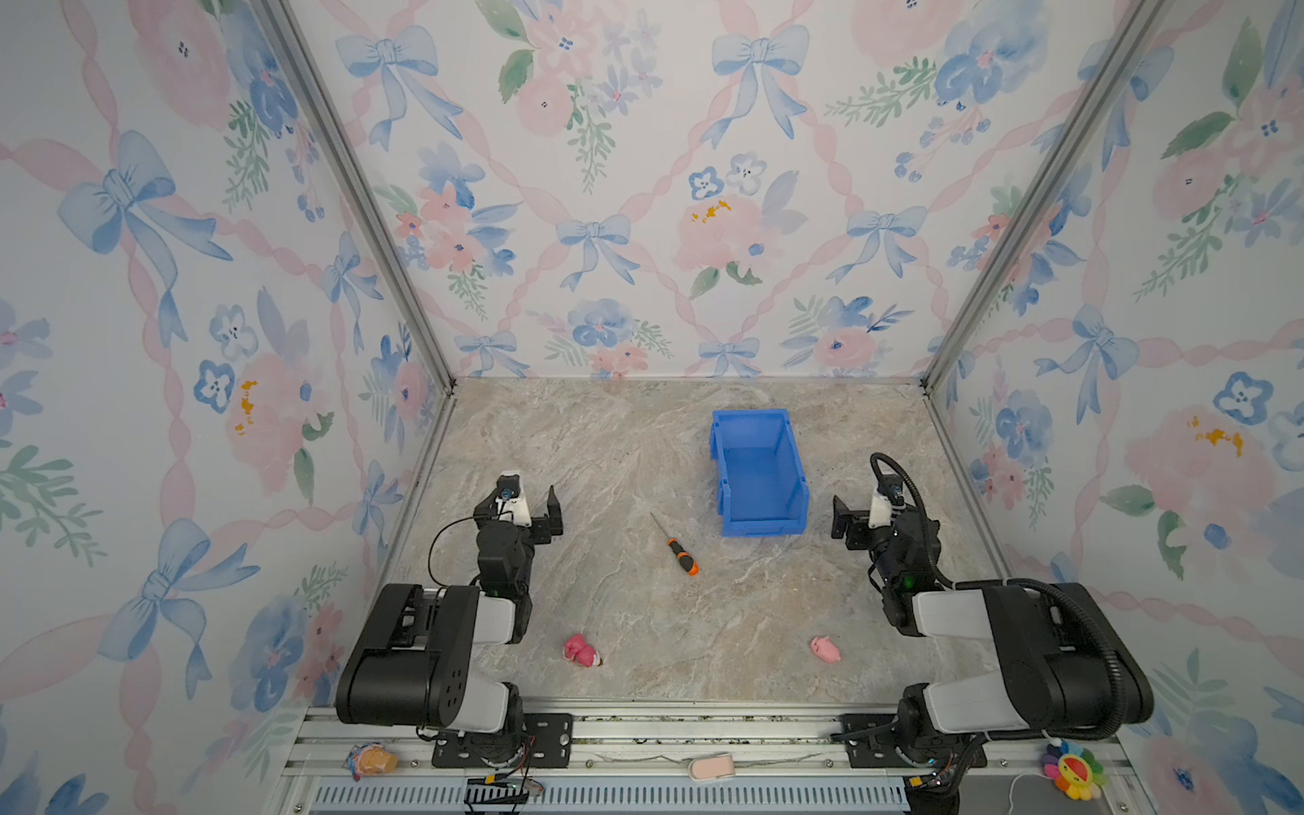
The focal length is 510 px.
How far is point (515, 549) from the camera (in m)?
0.70
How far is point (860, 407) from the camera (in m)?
1.18
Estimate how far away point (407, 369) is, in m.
1.10
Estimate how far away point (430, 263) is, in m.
1.02
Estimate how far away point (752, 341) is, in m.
1.17
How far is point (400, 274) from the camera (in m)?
1.01
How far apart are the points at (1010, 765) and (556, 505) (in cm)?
77.9
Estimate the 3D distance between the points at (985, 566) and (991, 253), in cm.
60.4
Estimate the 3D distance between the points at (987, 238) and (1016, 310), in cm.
14.9
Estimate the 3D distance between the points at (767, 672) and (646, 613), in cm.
21.8
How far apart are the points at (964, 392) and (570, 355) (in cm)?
91.5
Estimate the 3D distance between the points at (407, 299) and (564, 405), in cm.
39.1
